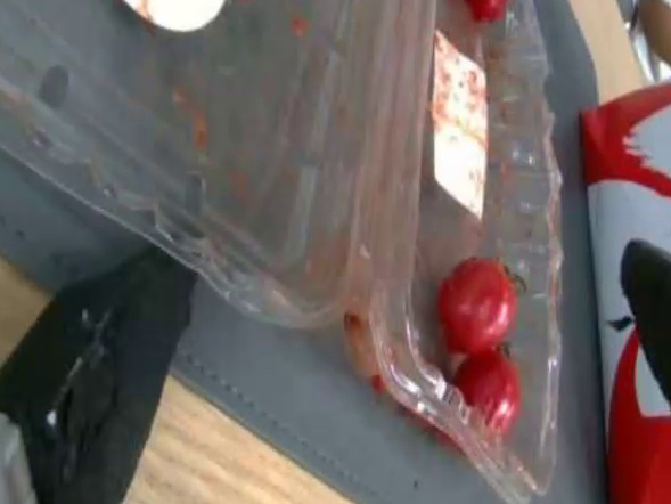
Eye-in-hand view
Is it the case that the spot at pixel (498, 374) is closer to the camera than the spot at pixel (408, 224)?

nope

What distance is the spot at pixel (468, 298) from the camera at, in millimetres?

approximately 176mm

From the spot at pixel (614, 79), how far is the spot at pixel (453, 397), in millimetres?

approximately 573mm

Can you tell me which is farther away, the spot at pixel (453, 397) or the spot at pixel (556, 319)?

the spot at pixel (556, 319)

